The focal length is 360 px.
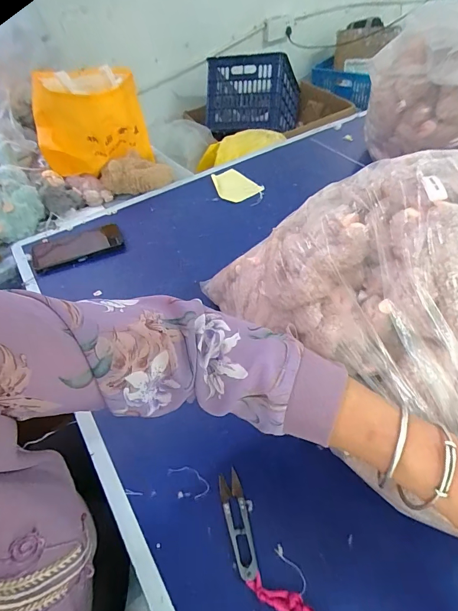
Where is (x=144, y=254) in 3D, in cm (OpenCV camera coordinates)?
(-15.6, -9.4, 67.7)

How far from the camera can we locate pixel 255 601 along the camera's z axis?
33.2 cm

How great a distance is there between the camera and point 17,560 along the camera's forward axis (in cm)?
24.0

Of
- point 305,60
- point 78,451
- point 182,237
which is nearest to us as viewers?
point 78,451

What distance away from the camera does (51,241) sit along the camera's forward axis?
706 millimetres

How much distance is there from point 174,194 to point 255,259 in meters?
0.414

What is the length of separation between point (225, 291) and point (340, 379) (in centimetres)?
24.4

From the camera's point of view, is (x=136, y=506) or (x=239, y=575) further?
(x=136, y=506)

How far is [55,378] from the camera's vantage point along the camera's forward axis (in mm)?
248

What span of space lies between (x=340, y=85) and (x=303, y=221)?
1764mm

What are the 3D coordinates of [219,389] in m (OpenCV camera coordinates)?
(-0.008, 0.073, 0.320)

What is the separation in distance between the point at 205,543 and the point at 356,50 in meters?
2.428

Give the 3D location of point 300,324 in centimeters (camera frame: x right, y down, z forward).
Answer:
(7.2, 1.9, 36.8)

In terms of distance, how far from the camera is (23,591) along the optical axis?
24.0cm

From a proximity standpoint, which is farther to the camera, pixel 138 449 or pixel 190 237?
pixel 190 237

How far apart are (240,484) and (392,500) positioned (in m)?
0.152

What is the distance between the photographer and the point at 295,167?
83.4 cm

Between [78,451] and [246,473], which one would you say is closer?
[246,473]

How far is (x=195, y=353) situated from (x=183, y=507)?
0.194m

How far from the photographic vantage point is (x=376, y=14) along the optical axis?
198.1 cm

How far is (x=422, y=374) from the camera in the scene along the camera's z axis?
1.042 feet

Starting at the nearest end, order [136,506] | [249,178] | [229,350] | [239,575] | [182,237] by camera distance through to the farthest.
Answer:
1. [229,350]
2. [239,575]
3. [136,506]
4. [182,237]
5. [249,178]

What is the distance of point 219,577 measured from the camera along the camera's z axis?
1.133 feet
